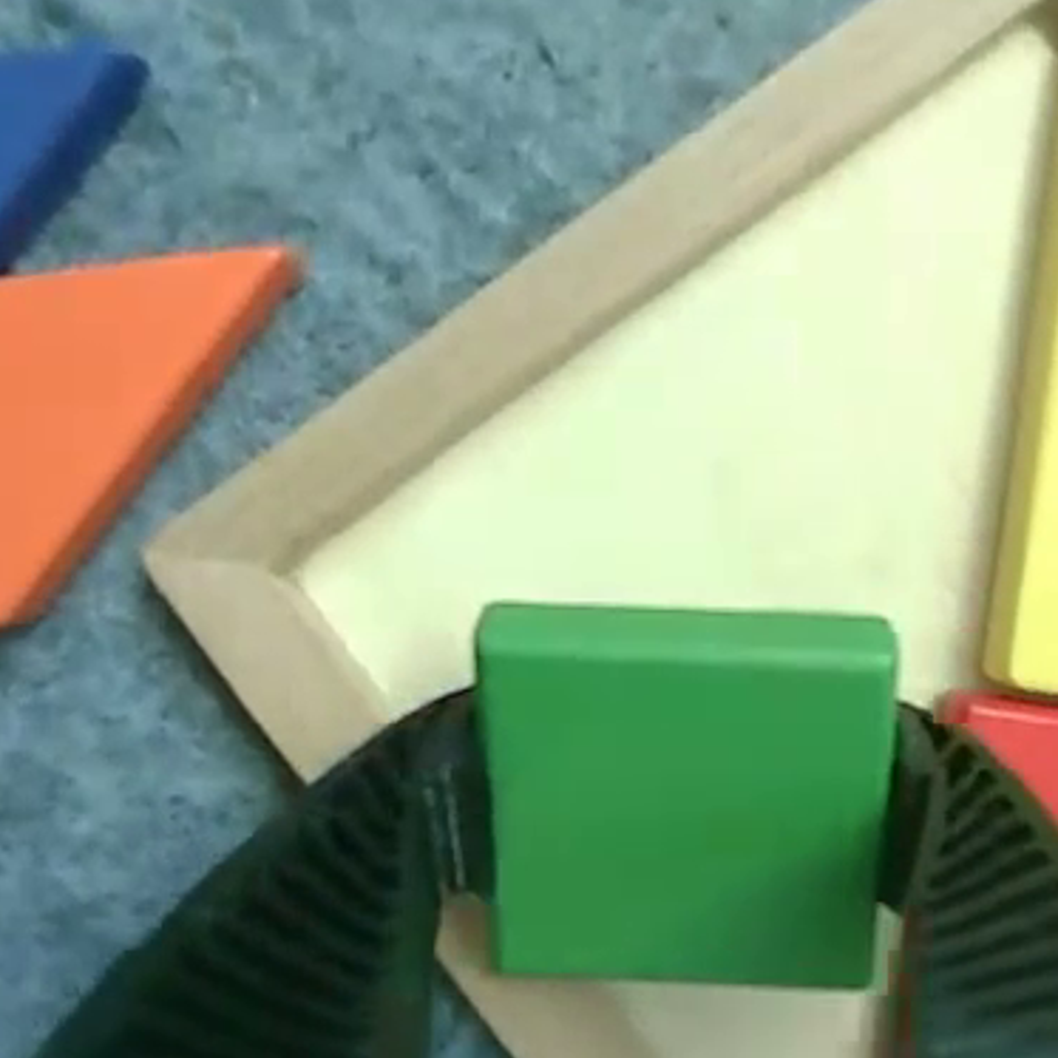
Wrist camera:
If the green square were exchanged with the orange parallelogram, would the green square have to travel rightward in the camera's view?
No
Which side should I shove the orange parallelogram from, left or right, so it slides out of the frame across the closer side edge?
Right
